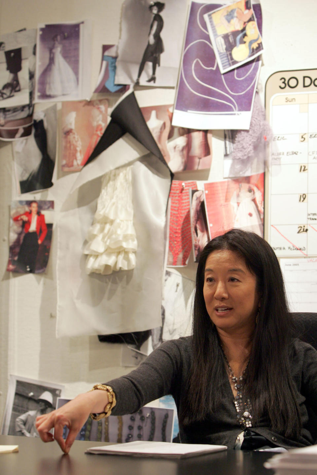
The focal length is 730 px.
grip width for the photo of woman in red jacket at x=29, y=239: 0.11 m.
est. length of the white ruffled fabric swatch: 0.30 m.
which nearer the white ruffled fabric swatch vs the beaded necklace: The beaded necklace.
the white paper on desk at x=156, y=450 depth (from camera): 1.39 m.
the pinned photograph at x=36, y=153 estimated length: 0.26 m.
